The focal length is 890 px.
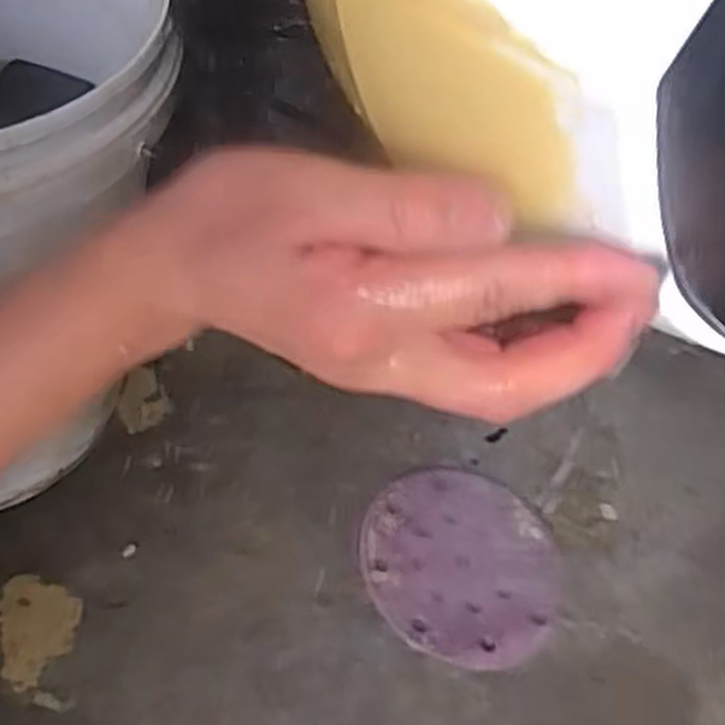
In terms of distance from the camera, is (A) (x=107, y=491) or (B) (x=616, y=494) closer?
(A) (x=107, y=491)

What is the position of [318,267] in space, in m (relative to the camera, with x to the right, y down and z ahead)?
(-0.014, -0.028, 0.264)

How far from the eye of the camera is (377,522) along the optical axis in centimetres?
72.2

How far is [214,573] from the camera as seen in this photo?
66.7cm

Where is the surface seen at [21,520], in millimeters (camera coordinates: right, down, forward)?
(-254, 116, 656)

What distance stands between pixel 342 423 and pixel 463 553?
0.134 m

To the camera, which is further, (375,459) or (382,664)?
(375,459)

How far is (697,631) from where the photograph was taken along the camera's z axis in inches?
28.56

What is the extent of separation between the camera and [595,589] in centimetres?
72.7

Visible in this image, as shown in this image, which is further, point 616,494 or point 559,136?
point 616,494

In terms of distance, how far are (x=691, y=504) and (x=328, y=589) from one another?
0.982ft

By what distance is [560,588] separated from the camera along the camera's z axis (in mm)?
722

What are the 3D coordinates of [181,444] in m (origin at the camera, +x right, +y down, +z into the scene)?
(-0.149, 0.064, 0.726)

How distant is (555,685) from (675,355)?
1.049 feet

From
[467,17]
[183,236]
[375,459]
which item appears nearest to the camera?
[467,17]

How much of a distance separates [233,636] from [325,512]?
119 mm

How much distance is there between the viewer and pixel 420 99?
261mm

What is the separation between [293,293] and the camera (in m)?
0.266

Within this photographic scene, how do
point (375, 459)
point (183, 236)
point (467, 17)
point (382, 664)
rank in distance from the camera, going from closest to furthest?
point (467, 17)
point (183, 236)
point (382, 664)
point (375, 459)

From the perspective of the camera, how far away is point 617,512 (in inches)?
30.16

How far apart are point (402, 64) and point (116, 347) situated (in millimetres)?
139

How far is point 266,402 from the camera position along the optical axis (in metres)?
0.771

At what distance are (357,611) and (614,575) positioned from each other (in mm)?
197
